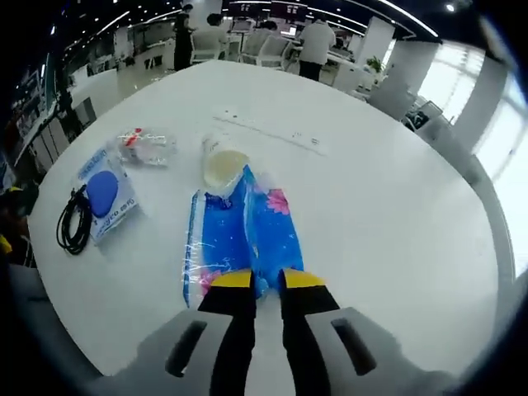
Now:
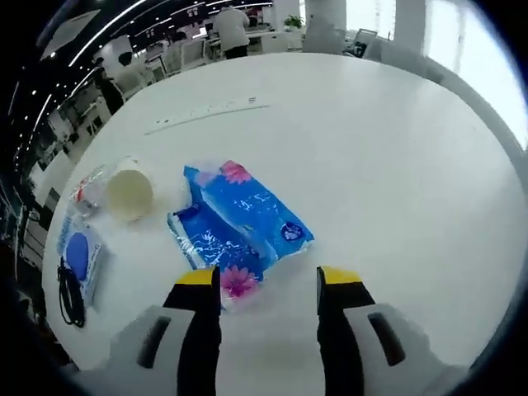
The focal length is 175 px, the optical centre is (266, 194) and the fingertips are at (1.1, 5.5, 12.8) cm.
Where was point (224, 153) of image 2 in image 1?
[279, 179]
